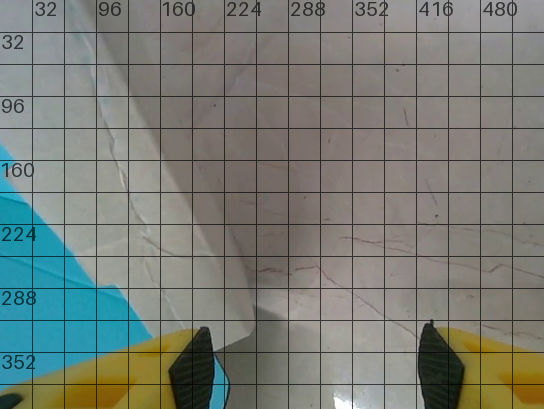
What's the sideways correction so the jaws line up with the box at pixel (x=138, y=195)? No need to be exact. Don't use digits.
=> left by four centimetres
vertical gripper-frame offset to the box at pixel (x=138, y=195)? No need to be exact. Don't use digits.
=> up by three centimetres
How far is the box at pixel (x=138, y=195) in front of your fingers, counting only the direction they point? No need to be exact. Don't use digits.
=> two centimetres
